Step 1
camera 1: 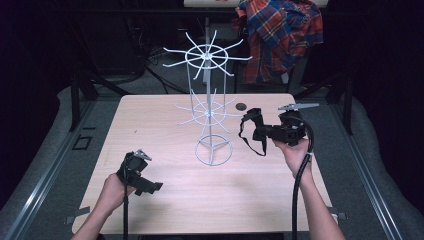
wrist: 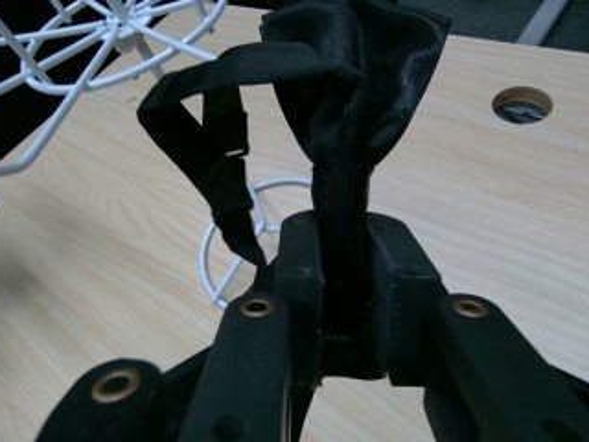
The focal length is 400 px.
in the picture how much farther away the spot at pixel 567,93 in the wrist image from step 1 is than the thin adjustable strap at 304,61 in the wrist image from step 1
around 26.6 centimeters
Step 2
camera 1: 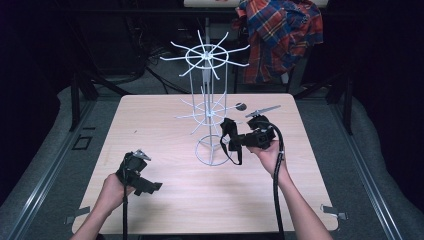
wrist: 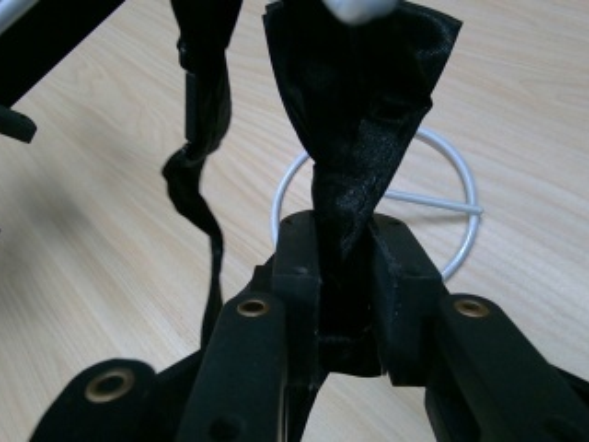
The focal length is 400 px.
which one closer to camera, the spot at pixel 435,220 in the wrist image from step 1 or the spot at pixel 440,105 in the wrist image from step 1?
the spot at pixel 435,220 in the wrist image from step 1
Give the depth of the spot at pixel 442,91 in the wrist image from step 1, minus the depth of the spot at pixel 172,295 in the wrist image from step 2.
9.7 centimeters
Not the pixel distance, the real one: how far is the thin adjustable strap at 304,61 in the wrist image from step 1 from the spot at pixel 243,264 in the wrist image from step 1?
around 27.3 centimeters
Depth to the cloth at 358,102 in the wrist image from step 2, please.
around 8.0 centimeters
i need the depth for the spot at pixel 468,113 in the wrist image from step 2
around 27.3 centimeters
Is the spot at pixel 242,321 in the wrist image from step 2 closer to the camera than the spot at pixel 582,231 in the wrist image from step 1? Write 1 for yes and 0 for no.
1
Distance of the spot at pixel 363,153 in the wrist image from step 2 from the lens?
around 8.4 centimeters
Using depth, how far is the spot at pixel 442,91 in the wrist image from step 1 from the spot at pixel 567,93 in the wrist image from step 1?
around 10.6 centimeters
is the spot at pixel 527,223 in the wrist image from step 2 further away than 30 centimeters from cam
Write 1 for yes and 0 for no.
0
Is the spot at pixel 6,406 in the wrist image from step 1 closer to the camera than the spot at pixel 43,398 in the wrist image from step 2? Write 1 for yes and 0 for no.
0
